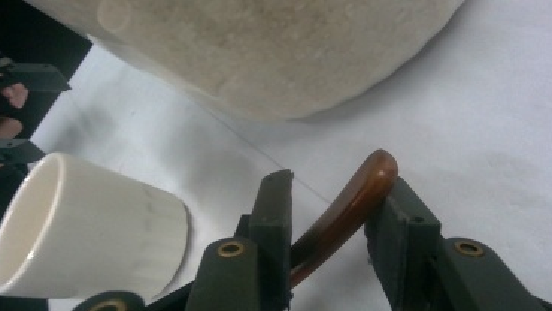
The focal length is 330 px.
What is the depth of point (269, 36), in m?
0.09
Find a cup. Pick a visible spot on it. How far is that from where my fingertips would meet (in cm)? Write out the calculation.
Where the fingertips would meet: pixel (326, 197), depth ≈ 11.2 cm
Cup: pixel (81, 225), depth ≈ 13.3 cm
Forward = object depth - fingertip depth = 13.3 - 11.2 = 2.1 cm
Right of the fingertips ≈ -9.9 cm
Down from the fingertips ≈ 1.2 cm
Straight-line distance = √(forward² + right² + down²) = √(2.1² + (-9.9)² + 1.2²) = 10.2 cm
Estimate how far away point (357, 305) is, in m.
0.11
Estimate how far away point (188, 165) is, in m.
0.21
